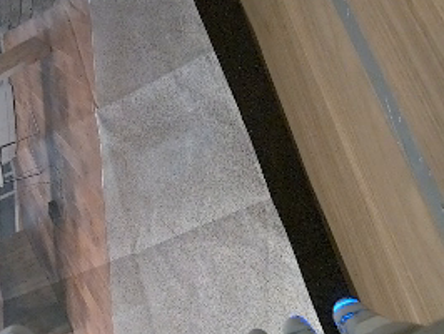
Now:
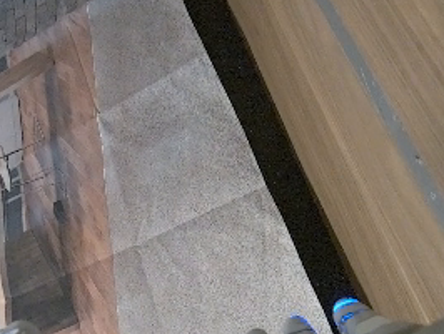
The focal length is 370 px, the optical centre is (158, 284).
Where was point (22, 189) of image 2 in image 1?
[15, 186]
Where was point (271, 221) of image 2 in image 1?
[275, 236]
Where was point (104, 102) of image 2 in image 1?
[103, 97]
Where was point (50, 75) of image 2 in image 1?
[47, 64]
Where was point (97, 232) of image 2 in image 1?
[93, 238]
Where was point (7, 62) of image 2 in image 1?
[1, 46]
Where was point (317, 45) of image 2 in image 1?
[338, 63]
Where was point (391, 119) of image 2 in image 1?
[417, 160]
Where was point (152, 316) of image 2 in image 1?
[149, 329]
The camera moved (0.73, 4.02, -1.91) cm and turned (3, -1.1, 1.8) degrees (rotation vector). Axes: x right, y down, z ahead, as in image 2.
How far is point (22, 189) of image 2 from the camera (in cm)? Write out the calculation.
Same point in image 1: (15, 186)
Lens distortion: small, but non-square pixels can throw off triangulation
Estimated depth ≈ 62.5 cm
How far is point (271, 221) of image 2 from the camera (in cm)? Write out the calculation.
Same point in image 1: (275, 236)
Lens distortion: small, but non-square pixels can throw off triangulation
Estimated depth ≈ 48.3 cm
